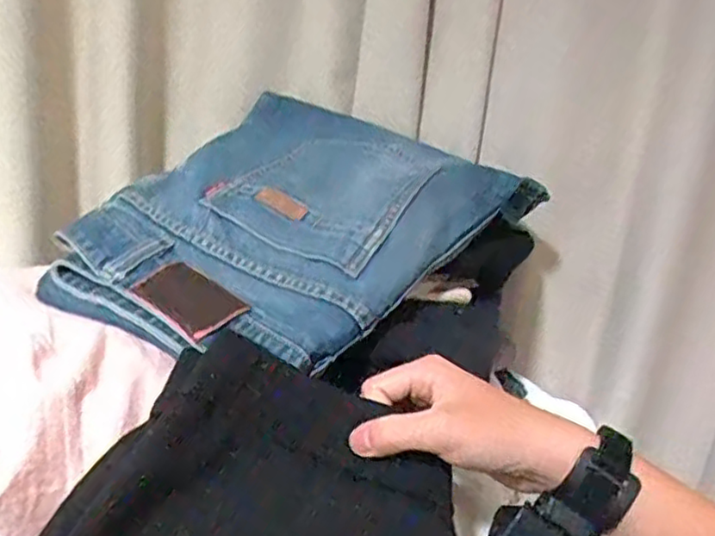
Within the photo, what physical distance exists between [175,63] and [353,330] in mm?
527

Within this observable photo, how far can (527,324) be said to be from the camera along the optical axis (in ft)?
2.973

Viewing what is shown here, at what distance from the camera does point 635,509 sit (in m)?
0.387

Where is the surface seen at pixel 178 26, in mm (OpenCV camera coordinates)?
(-218, -295, 834)

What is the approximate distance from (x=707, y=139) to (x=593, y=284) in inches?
10.92

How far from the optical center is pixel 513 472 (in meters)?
0.400

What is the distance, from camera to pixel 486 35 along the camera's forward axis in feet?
2.098

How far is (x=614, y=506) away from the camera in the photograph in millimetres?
392

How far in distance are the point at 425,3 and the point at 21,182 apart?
1.712 feet

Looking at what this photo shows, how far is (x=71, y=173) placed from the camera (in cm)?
87.0

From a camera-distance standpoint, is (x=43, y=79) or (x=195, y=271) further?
(x=43, y=79)

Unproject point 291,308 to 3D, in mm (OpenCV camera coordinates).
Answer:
(-48, 30, 498)

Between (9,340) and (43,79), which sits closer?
(9,340)

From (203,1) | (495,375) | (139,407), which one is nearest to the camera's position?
(139,407)

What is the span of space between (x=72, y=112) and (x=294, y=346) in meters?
0.538

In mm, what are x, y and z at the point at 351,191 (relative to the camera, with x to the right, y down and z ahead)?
(-5, -63, 567)

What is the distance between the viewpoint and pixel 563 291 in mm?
854

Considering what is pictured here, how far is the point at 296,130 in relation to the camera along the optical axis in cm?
67.6

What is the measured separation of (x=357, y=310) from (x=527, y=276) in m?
0.382

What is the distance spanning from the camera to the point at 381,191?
554 millimetres

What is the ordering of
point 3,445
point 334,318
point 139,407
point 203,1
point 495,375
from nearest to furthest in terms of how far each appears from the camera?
1. point 3,445
2. point 139,407
3. point 334,318
4. point 495,375
5. point 203,1

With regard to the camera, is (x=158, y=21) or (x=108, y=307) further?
(x=158, y=21)

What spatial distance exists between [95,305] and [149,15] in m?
0.471
